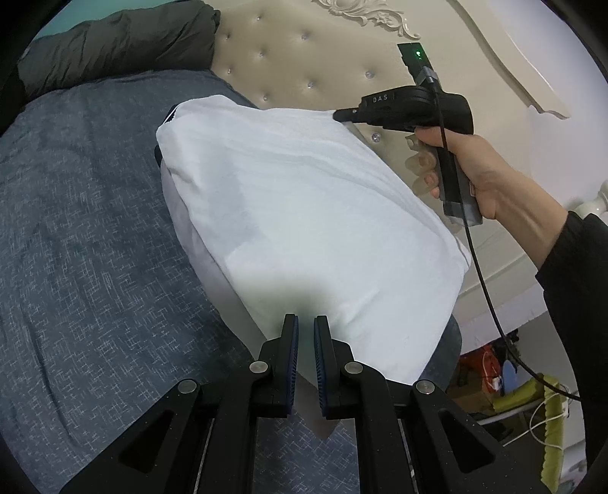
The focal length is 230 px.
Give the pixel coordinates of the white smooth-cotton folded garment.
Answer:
(304, 212)

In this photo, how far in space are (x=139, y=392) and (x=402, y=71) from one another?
63.7 cm

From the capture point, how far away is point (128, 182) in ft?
0.873

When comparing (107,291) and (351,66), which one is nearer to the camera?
(107,291)

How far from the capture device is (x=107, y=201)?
23.4cm

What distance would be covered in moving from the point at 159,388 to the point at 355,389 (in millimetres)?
205

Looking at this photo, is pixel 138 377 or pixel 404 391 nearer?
pixel 404 391

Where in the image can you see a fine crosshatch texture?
(95, 236)

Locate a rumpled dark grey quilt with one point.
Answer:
(117, 41)

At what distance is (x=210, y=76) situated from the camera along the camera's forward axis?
1.763 feet

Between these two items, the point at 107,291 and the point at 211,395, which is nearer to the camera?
the point at 211,395

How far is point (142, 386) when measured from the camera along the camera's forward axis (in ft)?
0.529

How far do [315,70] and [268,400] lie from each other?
1.930 feet

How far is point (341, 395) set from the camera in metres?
0.069

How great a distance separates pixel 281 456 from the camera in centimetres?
17.8

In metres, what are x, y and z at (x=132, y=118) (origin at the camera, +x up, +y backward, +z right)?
(0.292, -0.327, -0.361)

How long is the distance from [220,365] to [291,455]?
12.8 centimetres

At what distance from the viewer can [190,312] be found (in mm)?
231

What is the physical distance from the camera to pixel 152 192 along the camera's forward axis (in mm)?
282

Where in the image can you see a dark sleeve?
(573, 274)

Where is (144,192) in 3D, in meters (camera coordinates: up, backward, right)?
(0.094, -0.275, -0.233)
